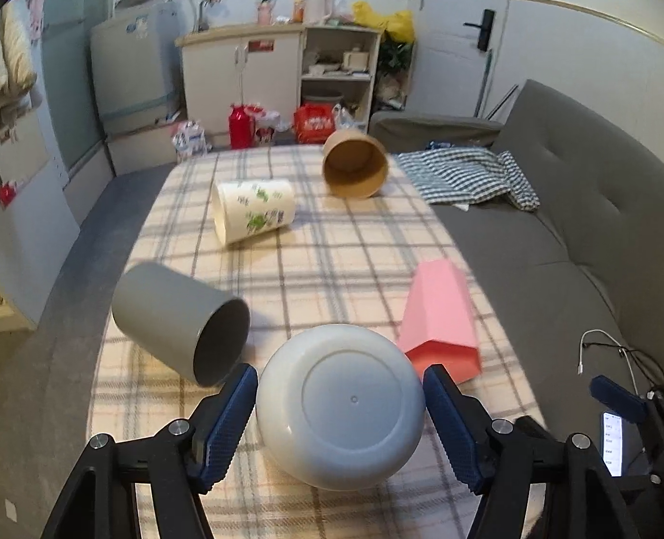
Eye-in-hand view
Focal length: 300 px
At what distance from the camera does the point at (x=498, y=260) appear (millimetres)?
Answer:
about 650 millimetres
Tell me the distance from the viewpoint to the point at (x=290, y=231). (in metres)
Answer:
about 0.340 metres
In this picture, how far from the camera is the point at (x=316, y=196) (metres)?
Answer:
about 0.397 metres
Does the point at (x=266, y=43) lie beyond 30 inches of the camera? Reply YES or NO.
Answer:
YES
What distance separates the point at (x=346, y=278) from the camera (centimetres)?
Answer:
about 29.5 centimetres
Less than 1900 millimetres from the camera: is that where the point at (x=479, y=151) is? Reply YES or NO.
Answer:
YES
